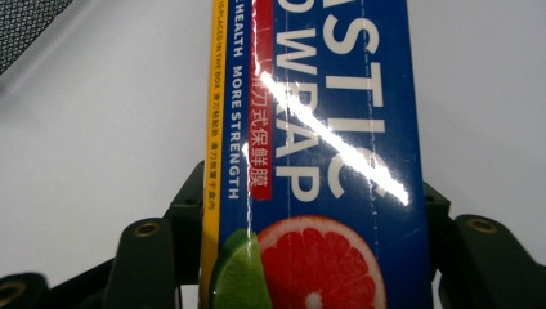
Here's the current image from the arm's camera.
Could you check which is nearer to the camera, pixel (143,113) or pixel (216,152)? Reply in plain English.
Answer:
Pixel (216,152) is nearer the lens.
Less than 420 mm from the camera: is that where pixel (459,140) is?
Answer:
Yep
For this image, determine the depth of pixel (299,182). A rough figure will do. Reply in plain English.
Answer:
67 mm, roughly.
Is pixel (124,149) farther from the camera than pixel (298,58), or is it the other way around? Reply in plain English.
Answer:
That would be pixel (124,149).
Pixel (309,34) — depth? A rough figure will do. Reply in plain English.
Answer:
About 73 mm from the camera.
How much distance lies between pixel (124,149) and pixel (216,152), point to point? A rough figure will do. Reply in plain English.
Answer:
They're about 176 mm apart.
